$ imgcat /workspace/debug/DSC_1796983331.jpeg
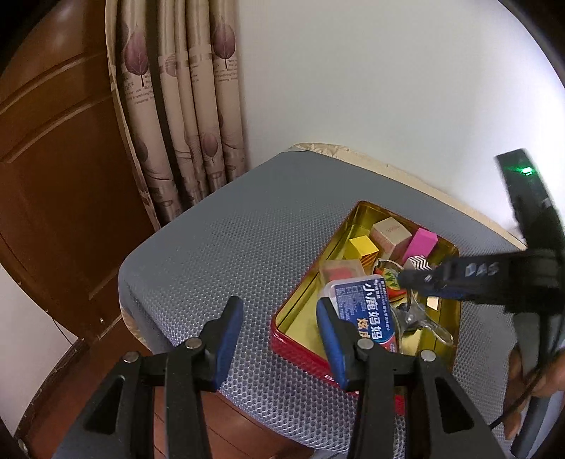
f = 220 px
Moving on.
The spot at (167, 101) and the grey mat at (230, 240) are 50.2 cm apart.
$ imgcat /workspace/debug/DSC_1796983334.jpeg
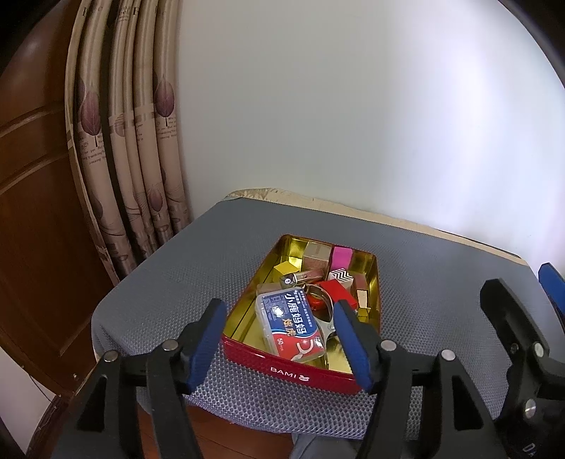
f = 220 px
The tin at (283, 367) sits 20.9 cm from the camera.
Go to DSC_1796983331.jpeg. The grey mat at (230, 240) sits 33.1 cm from the camera.
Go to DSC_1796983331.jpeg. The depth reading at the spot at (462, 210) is 42.0 cm.
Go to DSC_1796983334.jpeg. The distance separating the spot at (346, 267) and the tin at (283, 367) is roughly 21.6 cm.
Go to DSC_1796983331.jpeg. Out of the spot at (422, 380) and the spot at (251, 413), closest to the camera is the spot at (422, 380).
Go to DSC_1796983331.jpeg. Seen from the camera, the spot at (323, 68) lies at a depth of 44.4 cm.
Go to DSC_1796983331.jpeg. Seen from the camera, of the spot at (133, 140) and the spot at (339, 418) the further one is the spot at (133, 140).
